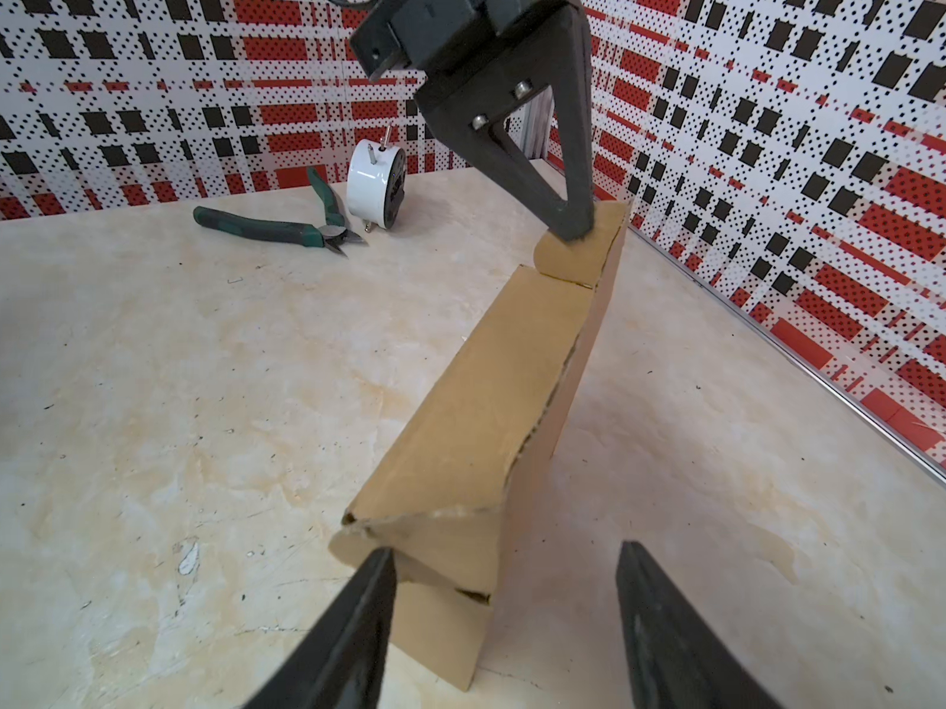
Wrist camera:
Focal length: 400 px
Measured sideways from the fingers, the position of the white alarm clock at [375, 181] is 0.131 m to the left.
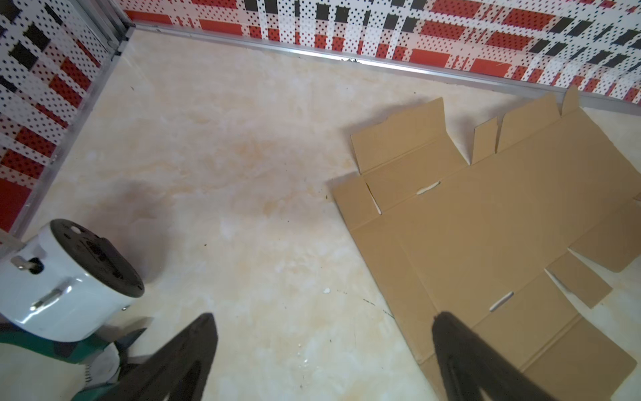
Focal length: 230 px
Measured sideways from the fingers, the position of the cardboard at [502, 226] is 0.235 m to the right.
